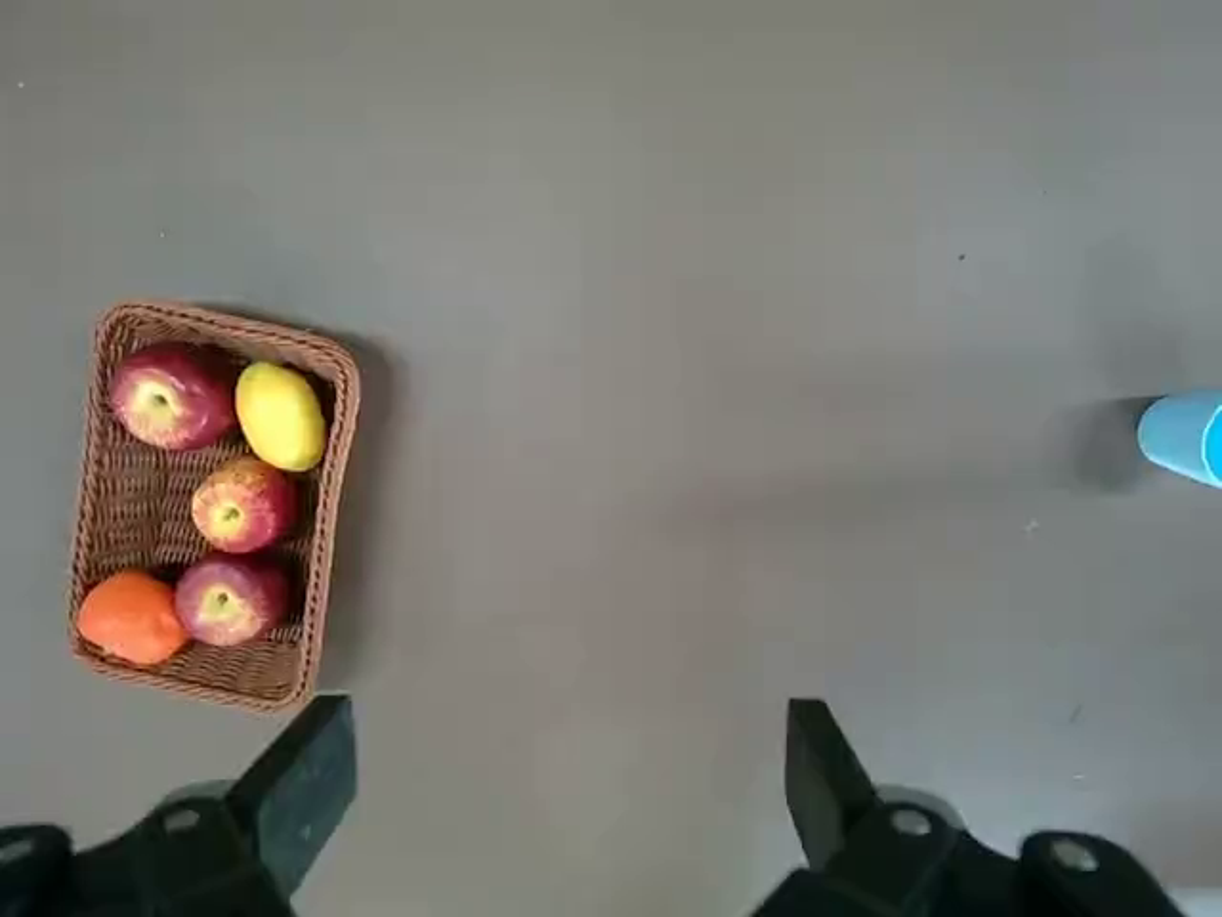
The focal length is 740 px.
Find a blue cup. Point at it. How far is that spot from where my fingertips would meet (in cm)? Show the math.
Where the fingertips would meet: pixel (575, 709), depth ≈ 15.6 cm
Blue cup: pixel (1188, 434), depth ≈ 52.0 cm
Ahead = object depth - fingertip depth = 52.0 - 15.6 = 36.4 cm
Right of the fingertips ≈ 41.5 cm
Down from the fingertips ≈ -7.5 cm
Total distance = sqrt(ahead^2 + right^2 + down^2) = sqrt(36.4^2 + 41.5^2 + (-7.5)^2) = 55.7 cm
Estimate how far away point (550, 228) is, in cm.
57.2
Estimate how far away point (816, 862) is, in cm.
10.5
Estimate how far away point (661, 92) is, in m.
0.55
